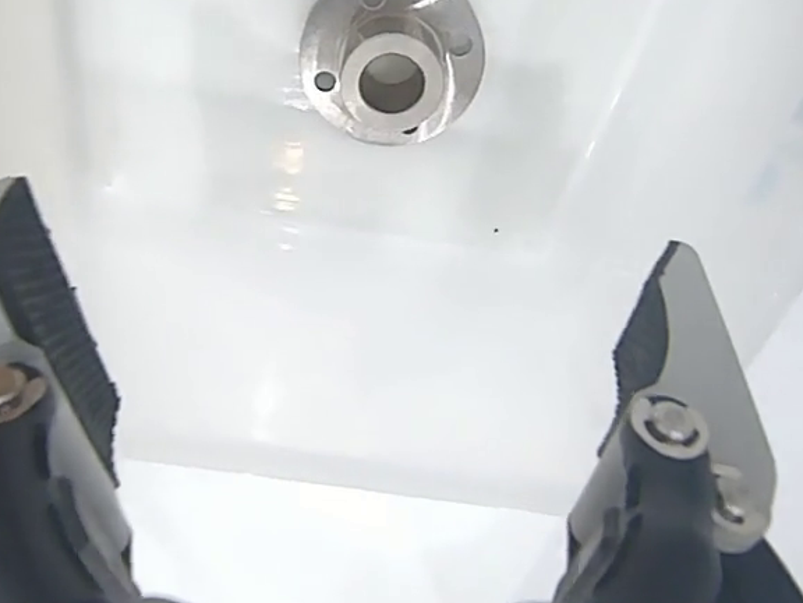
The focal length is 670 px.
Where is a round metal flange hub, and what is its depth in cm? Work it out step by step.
Location: (395, 45)
Opposite edges: (300, 53), (483, 53)
Size in pixels = 483 - 300 = 183 px
Real size: about 5.4 cm
Depth = focal length * real size / size in pixels = 670 * 5.4 / 183 = 19.8 cm
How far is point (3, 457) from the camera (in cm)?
7.6
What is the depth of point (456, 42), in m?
0.194
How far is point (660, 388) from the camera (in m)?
0.092
